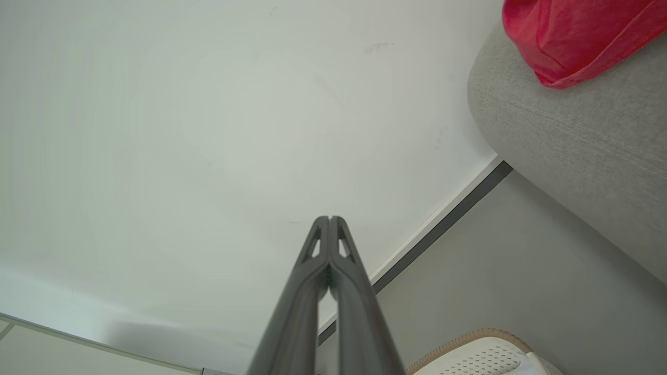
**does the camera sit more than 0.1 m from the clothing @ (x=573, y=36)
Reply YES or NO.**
YES

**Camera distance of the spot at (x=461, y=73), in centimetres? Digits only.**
47.7

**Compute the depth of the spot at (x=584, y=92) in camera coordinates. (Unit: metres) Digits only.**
0.190

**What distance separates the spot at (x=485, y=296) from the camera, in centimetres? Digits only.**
52.7

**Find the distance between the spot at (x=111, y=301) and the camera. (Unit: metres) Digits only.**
0.808

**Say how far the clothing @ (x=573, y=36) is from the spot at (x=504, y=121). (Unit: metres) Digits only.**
0.133

